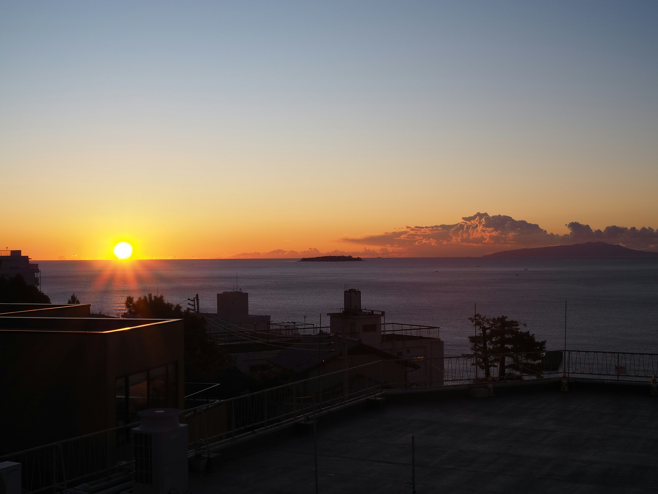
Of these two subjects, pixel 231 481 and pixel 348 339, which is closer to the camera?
pixel 231 481

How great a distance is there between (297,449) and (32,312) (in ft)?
34.3

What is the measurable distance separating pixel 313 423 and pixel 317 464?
54.7 inches

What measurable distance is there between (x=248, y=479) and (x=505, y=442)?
5013 mm

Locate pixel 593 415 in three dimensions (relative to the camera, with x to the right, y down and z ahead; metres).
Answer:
(5.93, 3.78, 13.87)

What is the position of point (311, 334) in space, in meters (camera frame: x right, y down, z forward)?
(-2.05, 10.46, 73.69)

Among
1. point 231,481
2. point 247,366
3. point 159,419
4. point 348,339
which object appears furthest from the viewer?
point 247,366

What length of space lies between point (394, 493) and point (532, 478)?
2.27 metres

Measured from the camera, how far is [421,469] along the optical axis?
10.2 meters

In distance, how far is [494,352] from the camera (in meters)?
59.7

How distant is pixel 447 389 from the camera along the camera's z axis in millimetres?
15930

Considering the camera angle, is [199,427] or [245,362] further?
[245,362]

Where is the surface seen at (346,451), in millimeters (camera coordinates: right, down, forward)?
(313, 3741, 11328)

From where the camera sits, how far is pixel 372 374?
56.4 ft

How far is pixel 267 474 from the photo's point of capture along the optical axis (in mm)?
10086

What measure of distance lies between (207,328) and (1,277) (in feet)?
90.8

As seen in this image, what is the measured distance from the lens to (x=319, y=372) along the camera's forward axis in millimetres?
39125

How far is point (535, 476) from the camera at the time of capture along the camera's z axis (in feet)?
31.9

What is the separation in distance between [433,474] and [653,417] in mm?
6580

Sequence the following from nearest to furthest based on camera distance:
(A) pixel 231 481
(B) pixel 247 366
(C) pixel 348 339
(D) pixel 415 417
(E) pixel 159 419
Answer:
(E) pixel 159 419 < (A) pixel 231 481 < (D) pixel 415 417 < (C) pixel 348 339 < (B) pixel 247 366

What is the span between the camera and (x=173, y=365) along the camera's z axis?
16219mm

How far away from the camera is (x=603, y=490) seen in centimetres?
909

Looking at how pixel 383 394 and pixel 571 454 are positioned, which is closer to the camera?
pixel 571 454
